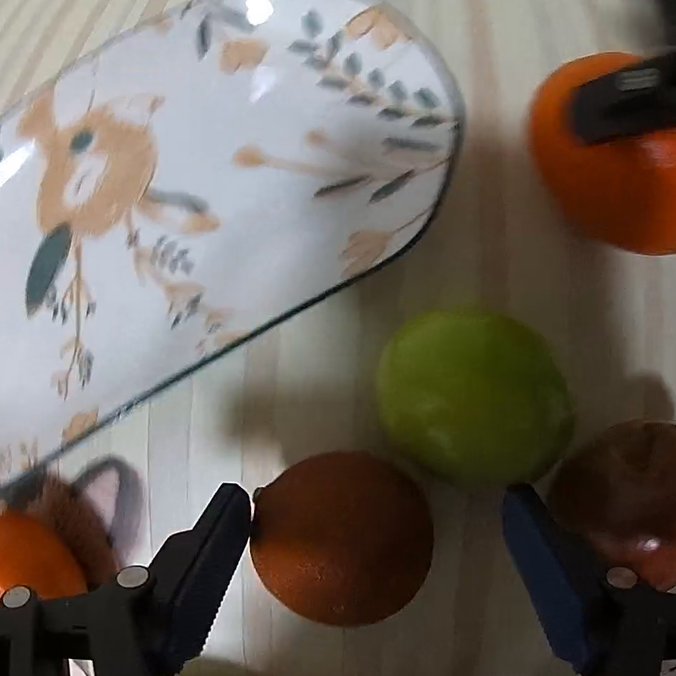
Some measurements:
Looking at this photo's reflection in a mirror, which side of the picture is the green apple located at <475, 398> on, left or right?
1. right 2. left
2
Printed on a clear overhead transparency and flipped over, which side of the green apple would the orange located at <652, 193> show up on, left or right?
1. right 2. left
2
If the robot turns its camera a little to the right, does the orange located at <652, 193> move toward the middle of the view?
1. yes 2. no
1
